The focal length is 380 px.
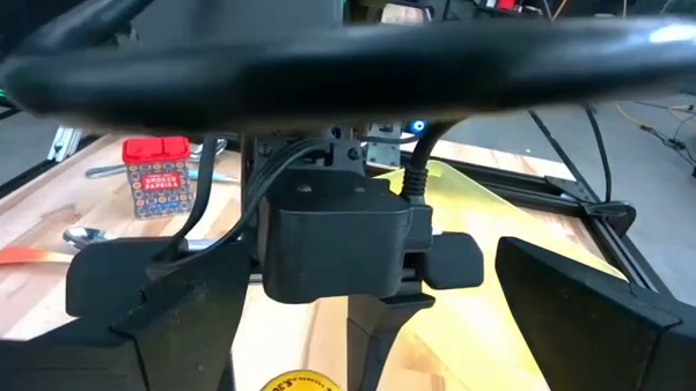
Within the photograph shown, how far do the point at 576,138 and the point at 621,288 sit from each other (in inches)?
147.24

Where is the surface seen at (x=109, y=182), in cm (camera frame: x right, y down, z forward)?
(-30.0, -1.7, 47.2)

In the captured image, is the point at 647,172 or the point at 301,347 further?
the point at 647,172

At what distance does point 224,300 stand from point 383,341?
122 millimetres

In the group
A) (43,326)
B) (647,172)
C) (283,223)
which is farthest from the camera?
(647,172)

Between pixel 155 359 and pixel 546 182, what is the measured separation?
63.3 centimetres

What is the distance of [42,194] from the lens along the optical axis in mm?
434

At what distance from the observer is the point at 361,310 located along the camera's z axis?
201 millimetres

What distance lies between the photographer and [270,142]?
0.160 meters

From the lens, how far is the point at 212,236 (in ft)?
1.375

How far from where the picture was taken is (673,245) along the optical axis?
6.907ft

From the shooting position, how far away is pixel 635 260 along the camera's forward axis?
46.7 centimetres

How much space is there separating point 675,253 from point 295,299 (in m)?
2.654

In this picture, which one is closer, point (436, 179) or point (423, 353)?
point (423, 353)

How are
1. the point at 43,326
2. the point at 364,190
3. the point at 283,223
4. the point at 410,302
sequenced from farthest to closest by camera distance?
the point at 43,326 → the point at 410,302 → the point at 364,190 → the point at 283,223

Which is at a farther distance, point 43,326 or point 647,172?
point 647,172

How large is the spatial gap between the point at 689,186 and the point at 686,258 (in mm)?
1099

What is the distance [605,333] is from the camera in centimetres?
6.9

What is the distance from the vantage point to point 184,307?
71mm

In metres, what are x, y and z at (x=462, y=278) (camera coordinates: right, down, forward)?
(0.057, 0.041, 0.189)

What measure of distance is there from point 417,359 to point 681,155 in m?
4.123

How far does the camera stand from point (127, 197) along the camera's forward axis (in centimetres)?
45.2

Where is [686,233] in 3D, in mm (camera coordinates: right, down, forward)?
(2008, 224, 2226)
